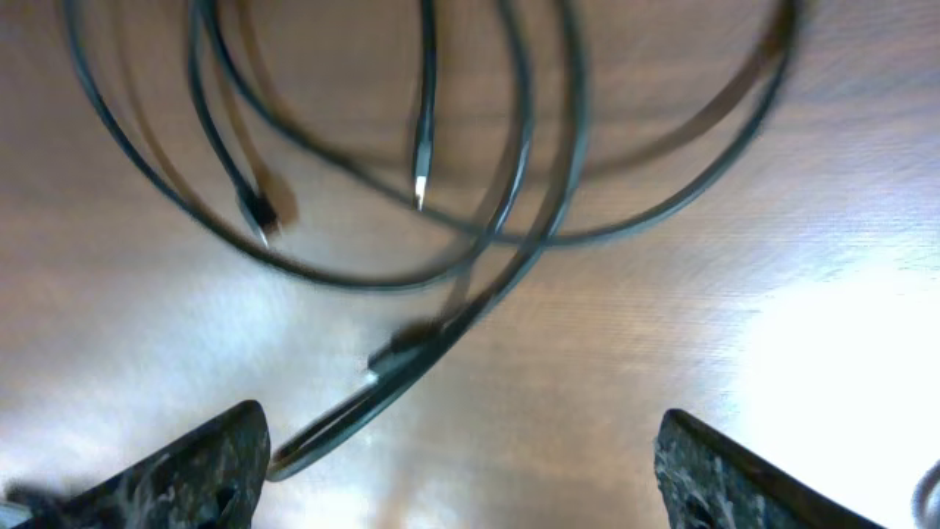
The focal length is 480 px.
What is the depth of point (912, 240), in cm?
17.0
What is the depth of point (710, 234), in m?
0.19
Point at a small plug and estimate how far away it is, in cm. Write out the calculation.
Pixel: (256, 206)
Edges: (246, 192), (274, 235)
Size in pixels = √((274 - 246)² + (235 - 192)²) = 51 px
Real size ≈ 2.7 cm
Depth = focal length × real size / size in pixels = 480 × 2.7 / 51 = 25.4 cm
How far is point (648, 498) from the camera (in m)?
0.25
